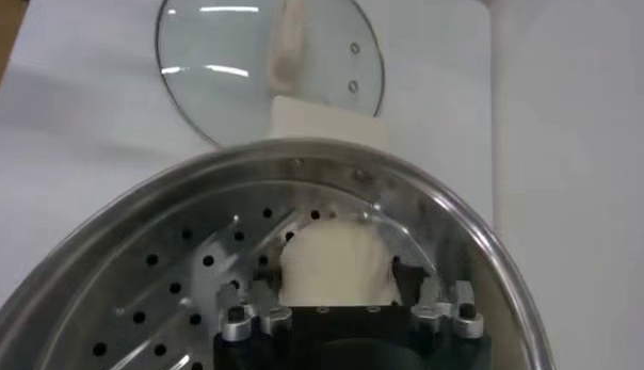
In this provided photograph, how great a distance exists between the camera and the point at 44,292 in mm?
168

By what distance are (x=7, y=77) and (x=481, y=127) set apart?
0.58 meters

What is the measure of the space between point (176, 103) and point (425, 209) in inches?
11.58

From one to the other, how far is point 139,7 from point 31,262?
293 millimetres

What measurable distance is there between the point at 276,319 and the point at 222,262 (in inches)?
3.83

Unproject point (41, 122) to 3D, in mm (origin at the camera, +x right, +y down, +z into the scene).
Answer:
(-277, -62, 345)

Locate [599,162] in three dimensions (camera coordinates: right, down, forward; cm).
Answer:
(31.4, -2.5, 39.2)

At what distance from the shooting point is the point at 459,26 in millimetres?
560

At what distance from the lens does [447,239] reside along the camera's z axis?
0.821 ft

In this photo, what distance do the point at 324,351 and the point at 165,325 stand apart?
129 mm

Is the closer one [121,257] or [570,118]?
[121,257]

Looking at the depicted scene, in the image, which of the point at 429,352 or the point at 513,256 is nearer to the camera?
the point at 429,352

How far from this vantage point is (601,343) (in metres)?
0.36

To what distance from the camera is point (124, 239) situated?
0.649 feet

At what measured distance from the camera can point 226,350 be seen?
0.13 m

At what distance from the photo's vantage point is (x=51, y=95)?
353 mm

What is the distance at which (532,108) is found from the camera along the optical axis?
48.7 cm

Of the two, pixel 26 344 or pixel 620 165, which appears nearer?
pixel 26 344

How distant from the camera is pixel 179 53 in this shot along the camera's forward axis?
40.5 cm

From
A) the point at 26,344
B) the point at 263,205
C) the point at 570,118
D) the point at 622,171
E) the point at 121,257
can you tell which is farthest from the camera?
the point at 570,118

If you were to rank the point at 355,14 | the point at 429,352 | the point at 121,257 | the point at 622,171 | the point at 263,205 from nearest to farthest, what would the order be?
the point at 429,352
the point at 121,257
the point at 263,205
the point at 622,171
the point at 355,14

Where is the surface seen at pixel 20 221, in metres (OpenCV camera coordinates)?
(-0.277, 0.033, 0.321)

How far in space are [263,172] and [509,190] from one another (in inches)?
15.97
